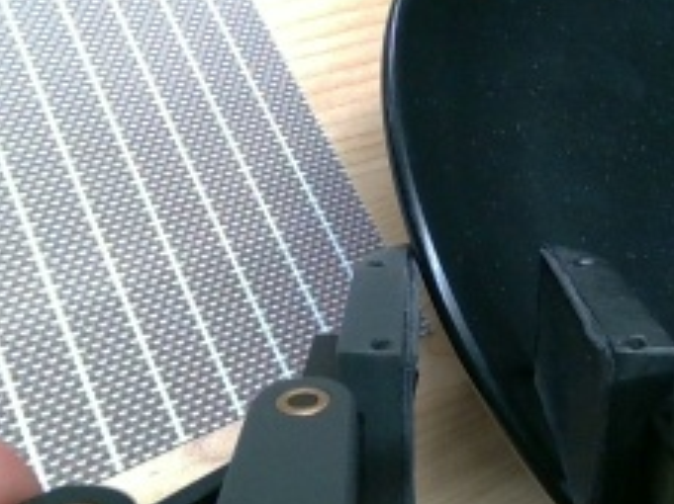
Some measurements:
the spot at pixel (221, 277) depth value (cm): 15.5
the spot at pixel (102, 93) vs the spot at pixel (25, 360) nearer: spot at pixel (25, 360)
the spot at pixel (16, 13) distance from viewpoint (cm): 17.5
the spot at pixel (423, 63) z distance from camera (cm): 13.7
